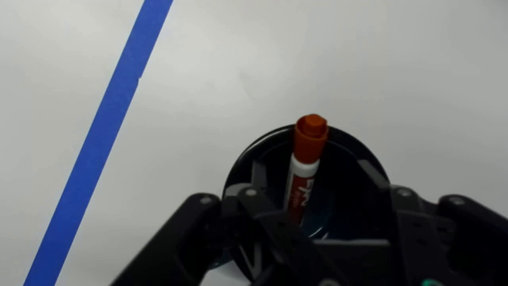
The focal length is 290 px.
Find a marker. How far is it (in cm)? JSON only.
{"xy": [311, 127], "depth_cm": 14.9}
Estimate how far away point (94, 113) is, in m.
0.255
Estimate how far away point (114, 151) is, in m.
0.254
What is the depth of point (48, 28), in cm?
25.7
